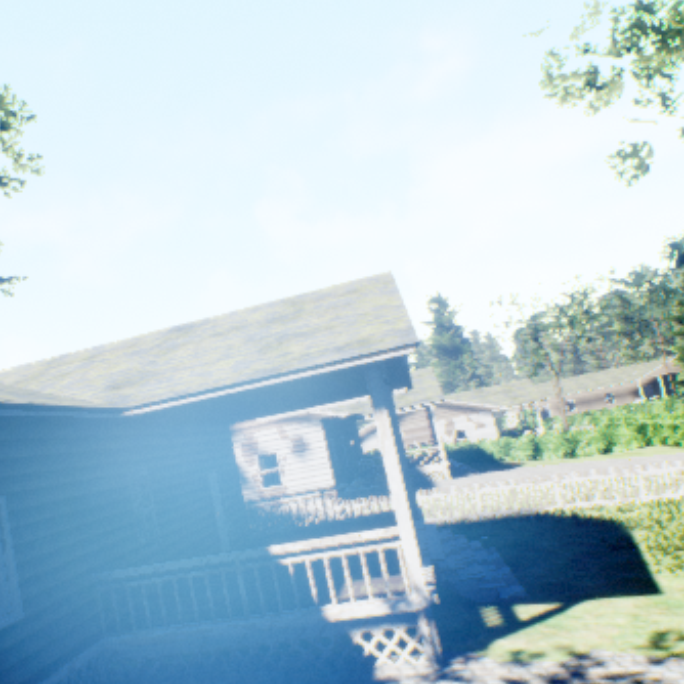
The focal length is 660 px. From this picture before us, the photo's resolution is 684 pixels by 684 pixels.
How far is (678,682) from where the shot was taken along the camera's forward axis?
8.13 meters

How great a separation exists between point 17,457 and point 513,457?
44942 mm

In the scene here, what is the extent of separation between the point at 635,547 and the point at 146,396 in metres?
11.8

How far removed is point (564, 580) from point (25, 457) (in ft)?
33.2

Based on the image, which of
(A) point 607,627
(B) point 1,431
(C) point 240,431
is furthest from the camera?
(C) point 240,431

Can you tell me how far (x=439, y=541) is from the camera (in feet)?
44.8

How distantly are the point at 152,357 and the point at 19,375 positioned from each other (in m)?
4.22

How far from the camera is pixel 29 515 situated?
8321 millimetres

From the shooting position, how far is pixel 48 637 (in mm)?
8056

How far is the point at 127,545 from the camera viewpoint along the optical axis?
1109 centimetres

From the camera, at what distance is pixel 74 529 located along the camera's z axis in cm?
941

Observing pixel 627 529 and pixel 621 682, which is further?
pixel 627 529

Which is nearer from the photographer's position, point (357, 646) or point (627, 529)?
point (357, 646)

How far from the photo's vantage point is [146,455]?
12902mm

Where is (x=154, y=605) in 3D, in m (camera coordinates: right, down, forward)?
(-3.55, 5.00, 11.60)

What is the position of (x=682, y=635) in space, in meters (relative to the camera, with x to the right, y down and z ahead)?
(4.53, 4.08, 9.68)

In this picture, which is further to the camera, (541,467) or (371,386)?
(541,467)

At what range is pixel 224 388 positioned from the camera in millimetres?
9127

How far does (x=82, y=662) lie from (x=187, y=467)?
6.81 meters

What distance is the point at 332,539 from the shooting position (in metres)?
9.33

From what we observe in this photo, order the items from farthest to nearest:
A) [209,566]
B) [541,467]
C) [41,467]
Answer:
[541,467], [209,566], [41,467]

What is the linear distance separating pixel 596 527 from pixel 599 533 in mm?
1019

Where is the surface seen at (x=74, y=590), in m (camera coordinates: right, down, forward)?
(-4.00, 3.75, 8.99)
